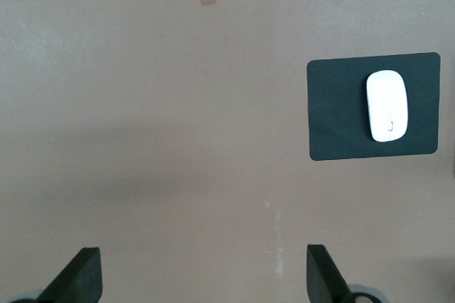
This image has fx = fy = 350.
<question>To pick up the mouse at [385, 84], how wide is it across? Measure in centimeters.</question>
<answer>6.0 cm.</answer>
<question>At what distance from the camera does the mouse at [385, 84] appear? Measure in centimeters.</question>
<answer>52.9 cm.</answer>
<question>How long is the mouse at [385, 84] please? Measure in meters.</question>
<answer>0.110 m.</answer>
